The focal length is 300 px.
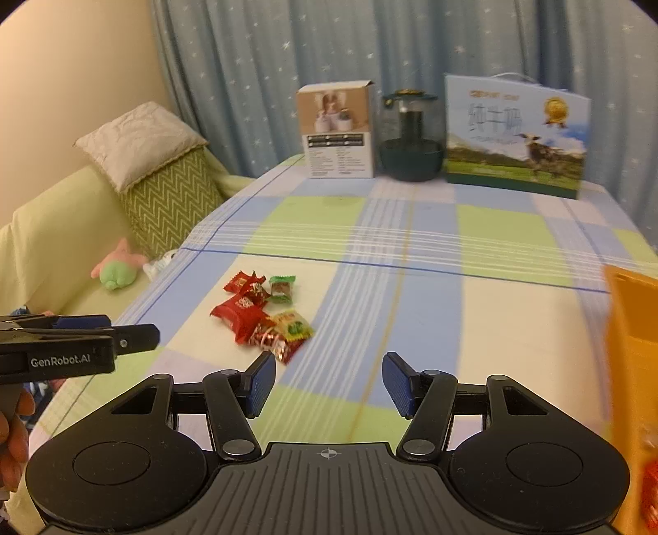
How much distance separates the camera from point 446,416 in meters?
0.069

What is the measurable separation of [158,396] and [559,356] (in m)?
0.311

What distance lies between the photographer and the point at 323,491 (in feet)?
0.151

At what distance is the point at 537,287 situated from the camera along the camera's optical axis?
0.976 feet

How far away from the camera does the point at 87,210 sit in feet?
2.956

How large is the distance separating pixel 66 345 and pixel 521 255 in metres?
0.449

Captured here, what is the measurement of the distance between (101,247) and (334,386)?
1.196m

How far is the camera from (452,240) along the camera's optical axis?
38.6 cm

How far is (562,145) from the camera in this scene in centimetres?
38.9

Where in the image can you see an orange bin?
(633, 370)

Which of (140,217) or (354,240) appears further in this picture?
(140,217)

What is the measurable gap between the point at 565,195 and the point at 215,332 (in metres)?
0.626

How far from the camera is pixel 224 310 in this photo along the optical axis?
12.36 inches

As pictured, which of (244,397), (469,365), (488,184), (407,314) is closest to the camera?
(244,397)

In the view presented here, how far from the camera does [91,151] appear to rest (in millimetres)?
887

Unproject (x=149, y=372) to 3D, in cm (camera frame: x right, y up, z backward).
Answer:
(-19.3, -9.5, -28.6)

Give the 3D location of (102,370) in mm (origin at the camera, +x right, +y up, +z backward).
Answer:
(-121, -46, -130)

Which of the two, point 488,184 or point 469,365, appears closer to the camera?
point 469,365
